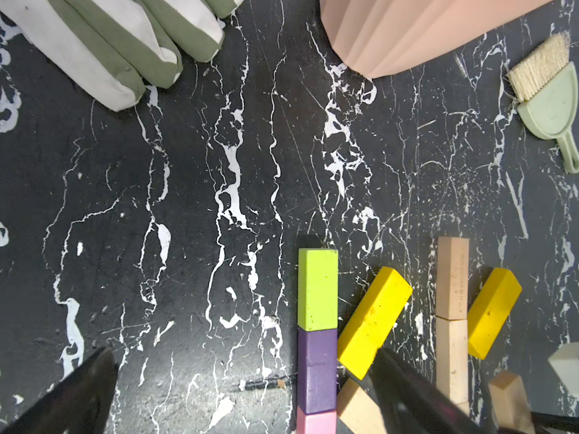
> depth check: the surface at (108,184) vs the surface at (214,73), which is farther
surface at (214,73)
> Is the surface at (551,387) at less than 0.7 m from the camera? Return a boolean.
true
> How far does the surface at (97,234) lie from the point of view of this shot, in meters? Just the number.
0.161
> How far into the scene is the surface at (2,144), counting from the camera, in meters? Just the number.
0.139
